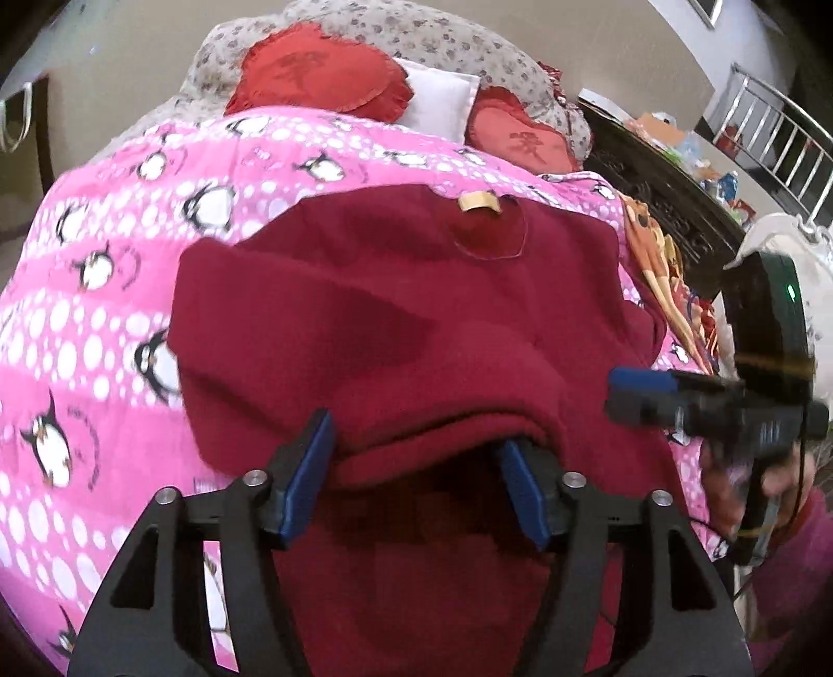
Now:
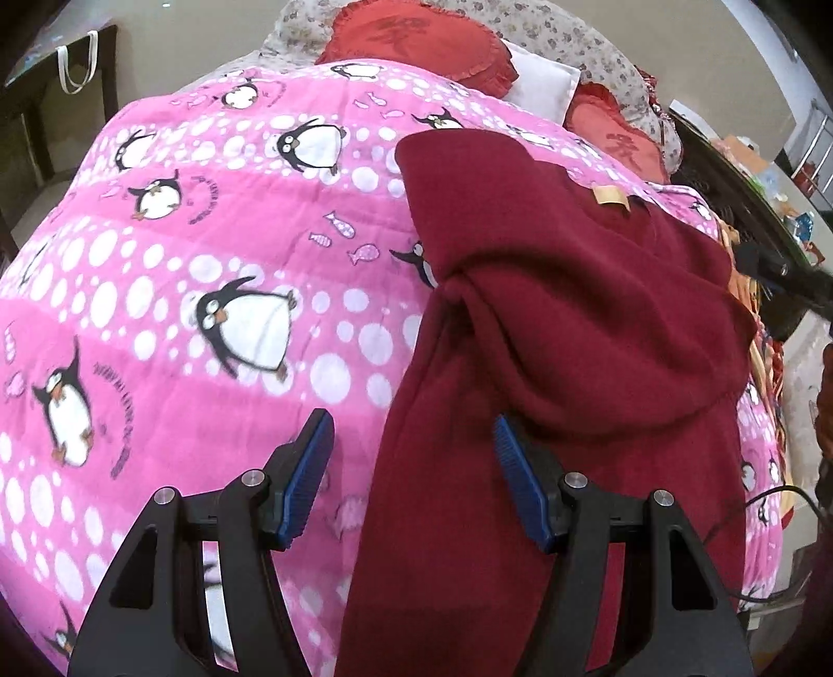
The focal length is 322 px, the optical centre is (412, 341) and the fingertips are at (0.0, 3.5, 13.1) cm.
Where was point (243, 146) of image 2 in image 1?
[156, 214]
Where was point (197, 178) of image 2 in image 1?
[124, 248]
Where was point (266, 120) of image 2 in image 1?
[173, 188]
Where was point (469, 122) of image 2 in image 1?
[344, 159]
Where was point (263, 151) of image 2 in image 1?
[172, 218]
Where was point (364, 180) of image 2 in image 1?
[251, 232]
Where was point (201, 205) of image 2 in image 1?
[129, 272]
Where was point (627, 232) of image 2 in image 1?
[493, 232]
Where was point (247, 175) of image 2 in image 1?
[161, 242]
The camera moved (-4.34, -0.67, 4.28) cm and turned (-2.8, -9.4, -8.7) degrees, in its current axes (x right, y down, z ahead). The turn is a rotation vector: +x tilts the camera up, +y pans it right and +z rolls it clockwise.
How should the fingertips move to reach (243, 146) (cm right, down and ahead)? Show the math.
Same point in image 1: (156, 214)
Lens distortion: too large to triangulate
Depth by eye ≈ 17.7 cm
Right of the camera ≈ -12.2 cm
Down from the camera ≈ -14.1 cm
From the fingertips = (right, down, depth) - fingertips = (-12.2, -14.1, 17.7) - (0.0, 3.5, 13.1) = (-12.2, -17.6, 4.6) cm
If I closed now, would that point be between the fingertips? no
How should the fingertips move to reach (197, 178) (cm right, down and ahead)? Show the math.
Same point in image 1: (124, 248)
Lens distortion: too large to triangulate
Depth by eye ≈ 15.8 cm
Right of the camera ≈ -14.3 cm
Down from the camera ≈ -10.8 cm
From the fingertips = (right, down, depth) - fingertips = (-14.3, -10.8, 15.8) - (0.0, 3.5, 13.1) = (-14.3, -14.3, 2.7) cm
If I closed now, would that point be between the fingertips? no
